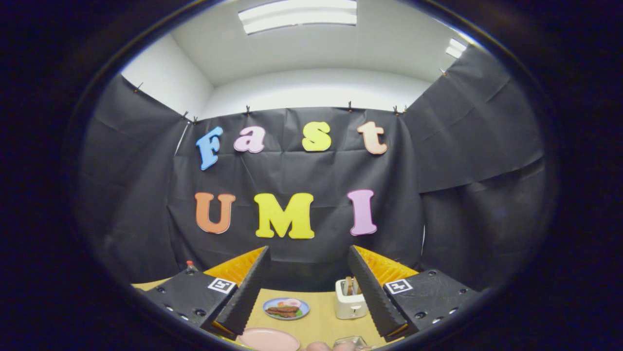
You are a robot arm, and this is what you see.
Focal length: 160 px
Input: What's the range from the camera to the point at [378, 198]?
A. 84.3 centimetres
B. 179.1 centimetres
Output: A.
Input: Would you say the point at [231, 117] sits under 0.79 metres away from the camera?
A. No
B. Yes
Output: A.
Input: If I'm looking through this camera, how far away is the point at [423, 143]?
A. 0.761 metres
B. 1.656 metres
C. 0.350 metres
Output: A.
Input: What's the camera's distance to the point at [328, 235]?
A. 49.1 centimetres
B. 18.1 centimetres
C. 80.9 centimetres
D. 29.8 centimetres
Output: C.
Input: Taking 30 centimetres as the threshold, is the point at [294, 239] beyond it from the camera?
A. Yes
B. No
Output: A.
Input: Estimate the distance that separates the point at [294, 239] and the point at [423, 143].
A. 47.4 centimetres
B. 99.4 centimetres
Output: B.
